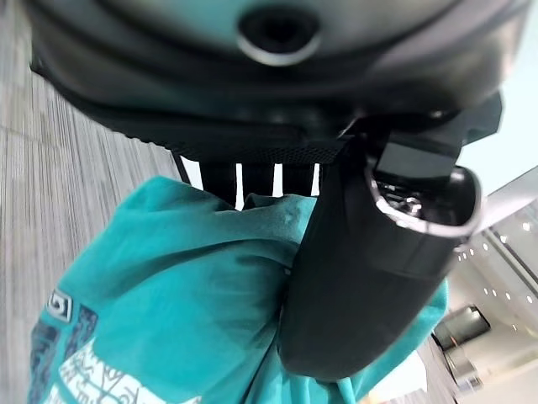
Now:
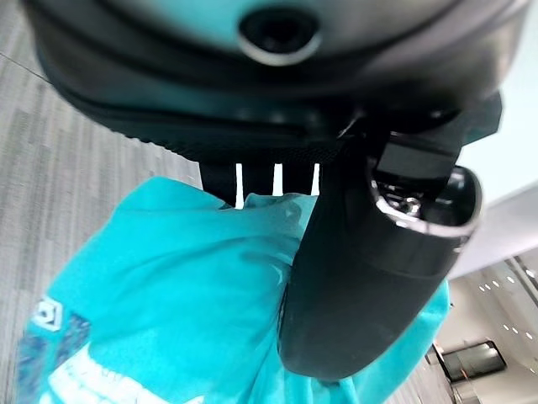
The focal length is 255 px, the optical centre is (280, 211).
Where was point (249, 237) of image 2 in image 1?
moved
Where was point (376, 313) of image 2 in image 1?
on the gripper
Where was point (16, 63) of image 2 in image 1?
out of view
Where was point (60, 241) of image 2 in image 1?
hidden
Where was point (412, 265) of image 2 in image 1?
on the gripper
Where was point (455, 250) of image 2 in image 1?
on the gripper
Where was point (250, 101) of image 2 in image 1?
on the gripper
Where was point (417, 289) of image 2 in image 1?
on the gripper
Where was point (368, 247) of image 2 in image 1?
on the gripper
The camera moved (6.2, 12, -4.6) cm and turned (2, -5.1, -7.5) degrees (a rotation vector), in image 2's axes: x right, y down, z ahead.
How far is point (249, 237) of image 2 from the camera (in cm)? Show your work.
Match in image 1: it moved, so can't triangulate
Estimated depth ≈ 10.8 cm
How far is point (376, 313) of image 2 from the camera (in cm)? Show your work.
Match in image 1: it moves with the camera, so can't triangulate
Estimated depth ≈ 7.6 cm
